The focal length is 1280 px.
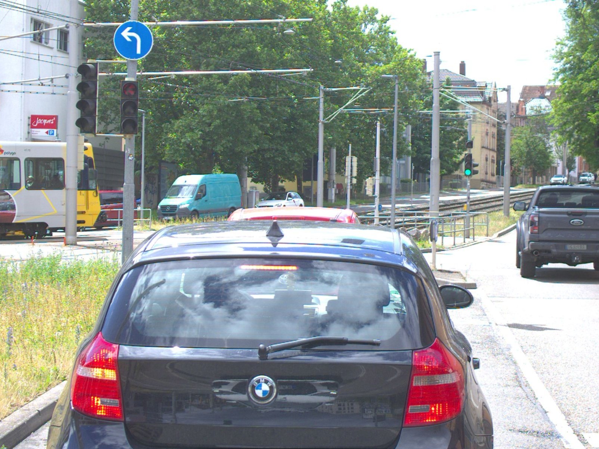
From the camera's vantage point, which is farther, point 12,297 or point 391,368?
point 12,297

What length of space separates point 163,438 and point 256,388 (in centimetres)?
40

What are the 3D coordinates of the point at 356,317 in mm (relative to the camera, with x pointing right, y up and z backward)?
(225, -369, -5108)

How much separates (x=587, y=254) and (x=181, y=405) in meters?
20.2

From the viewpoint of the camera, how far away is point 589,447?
8.21 m

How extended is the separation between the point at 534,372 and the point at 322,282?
7.53 m

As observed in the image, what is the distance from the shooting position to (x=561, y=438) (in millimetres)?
8463

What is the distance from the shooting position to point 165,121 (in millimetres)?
73318

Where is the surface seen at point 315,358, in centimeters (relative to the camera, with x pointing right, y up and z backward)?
(6, -46, -439)

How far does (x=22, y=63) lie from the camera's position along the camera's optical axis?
6849 cm

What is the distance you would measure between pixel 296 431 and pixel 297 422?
0.12 ft

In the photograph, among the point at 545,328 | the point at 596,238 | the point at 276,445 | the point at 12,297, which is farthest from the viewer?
the point at 596,238

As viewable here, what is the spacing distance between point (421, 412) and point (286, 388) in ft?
1.61

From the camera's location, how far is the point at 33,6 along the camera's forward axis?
224 ft

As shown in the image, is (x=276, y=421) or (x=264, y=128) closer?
(x=276, y=421)

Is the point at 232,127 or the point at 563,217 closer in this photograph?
the point at 563,217

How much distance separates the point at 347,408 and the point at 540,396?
626 cm

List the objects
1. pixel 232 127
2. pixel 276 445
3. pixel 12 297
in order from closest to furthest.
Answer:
pixel 276 445, pixel 12 297, pixel 232 127

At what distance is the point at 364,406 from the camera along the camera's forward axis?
14.3 ft

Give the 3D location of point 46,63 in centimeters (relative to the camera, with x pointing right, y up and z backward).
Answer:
(-1372, 868, -6953)

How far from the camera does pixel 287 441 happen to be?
4333 millimetres

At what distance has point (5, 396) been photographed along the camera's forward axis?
8.60 metres

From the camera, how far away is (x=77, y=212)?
45.6 m
